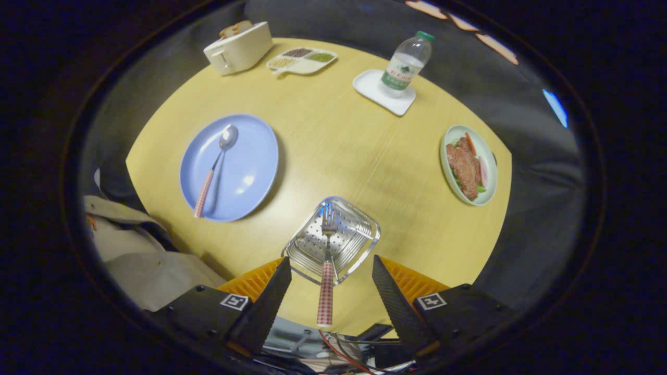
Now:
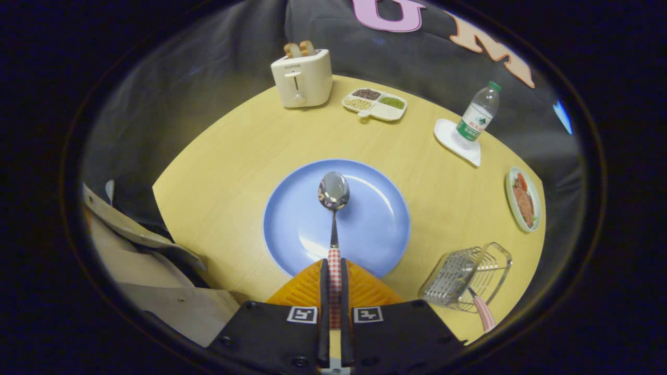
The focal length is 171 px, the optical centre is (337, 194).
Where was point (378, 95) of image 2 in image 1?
[308, 52]
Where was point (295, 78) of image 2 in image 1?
[221, 55]
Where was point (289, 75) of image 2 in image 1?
[215, 54]
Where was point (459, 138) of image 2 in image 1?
[384, 86]
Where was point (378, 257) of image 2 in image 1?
[254, 197]
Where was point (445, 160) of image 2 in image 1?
[355, 108]
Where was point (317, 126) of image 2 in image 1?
[239, 87]
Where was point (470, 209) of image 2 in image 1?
[372, 159]
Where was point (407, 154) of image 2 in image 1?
[309, 104]
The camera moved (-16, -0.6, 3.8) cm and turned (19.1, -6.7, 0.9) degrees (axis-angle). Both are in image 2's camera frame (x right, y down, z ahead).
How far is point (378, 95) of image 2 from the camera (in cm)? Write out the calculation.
Same point in image 1: (308, 52)
Lens distortion: too large to triangulate
Depth by eye ≈ 39.7 cm
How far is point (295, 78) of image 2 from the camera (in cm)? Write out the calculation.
Same point in image 1: (221, 55)
Lens distortion: too large to triangulate
Depth by eye ≈ 28.8 cm
